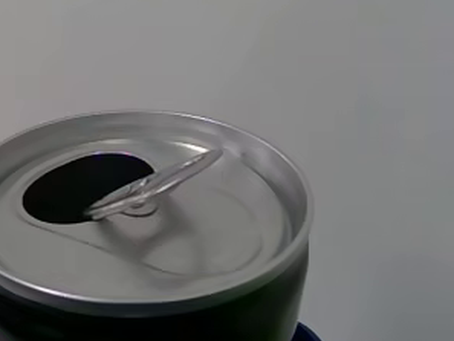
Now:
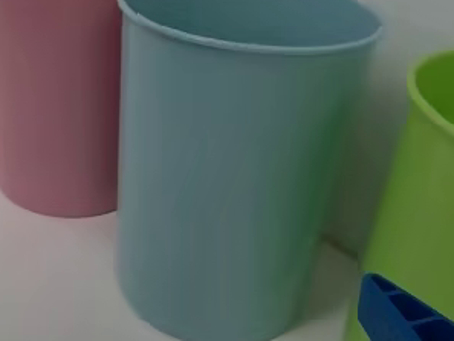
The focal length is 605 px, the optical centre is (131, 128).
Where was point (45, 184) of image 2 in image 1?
out of view
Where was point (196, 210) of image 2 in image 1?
out of view
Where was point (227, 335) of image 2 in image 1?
out of view
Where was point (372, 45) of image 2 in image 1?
out of view
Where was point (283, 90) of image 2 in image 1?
out of view
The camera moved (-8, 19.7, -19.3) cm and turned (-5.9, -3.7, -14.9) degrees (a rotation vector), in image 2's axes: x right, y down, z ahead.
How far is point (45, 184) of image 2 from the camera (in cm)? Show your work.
In image 1: out of view, so can't triangulate
Depth ≈ 52.8 cm
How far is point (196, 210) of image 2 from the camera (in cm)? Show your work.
In image 1: out of view, so can't triangulate
Depth ≈ 37.1 cm
